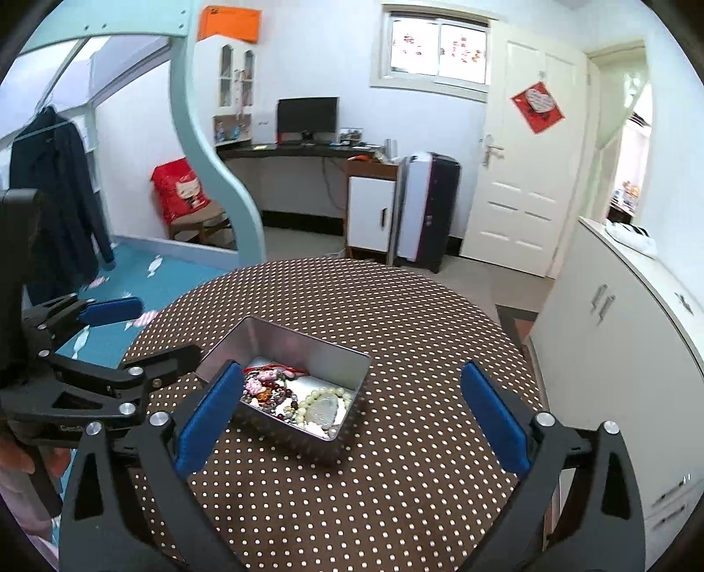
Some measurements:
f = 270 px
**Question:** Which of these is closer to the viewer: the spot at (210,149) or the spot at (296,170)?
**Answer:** The nearer one is the spot at (210,149).

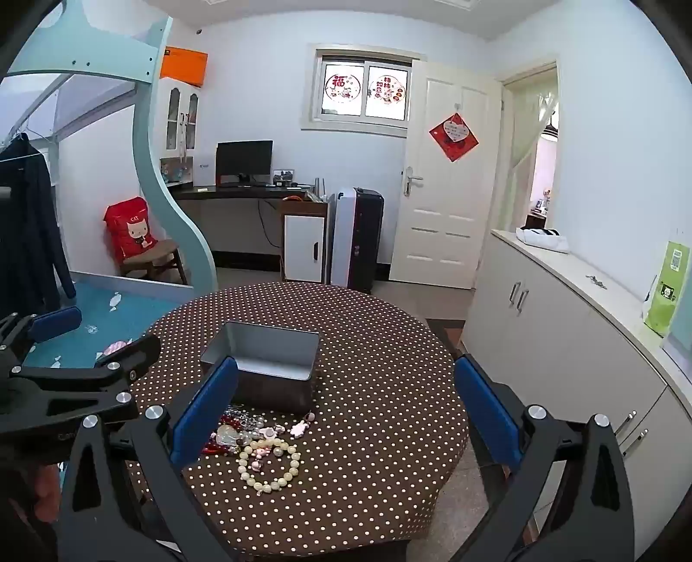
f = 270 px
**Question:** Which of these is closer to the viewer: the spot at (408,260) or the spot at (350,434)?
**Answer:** The nearer one is the spot at (350,434).

